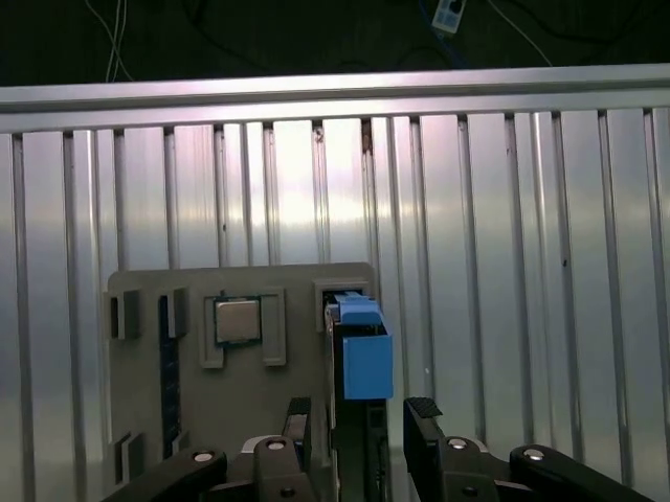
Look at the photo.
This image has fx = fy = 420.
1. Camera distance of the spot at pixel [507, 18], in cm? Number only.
121.0
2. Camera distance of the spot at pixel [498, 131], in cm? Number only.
34.4
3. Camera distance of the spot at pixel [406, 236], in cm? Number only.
33.8
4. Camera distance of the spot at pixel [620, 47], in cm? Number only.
122.4
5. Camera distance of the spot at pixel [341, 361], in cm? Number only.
17.5
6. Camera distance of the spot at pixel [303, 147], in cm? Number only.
33.8
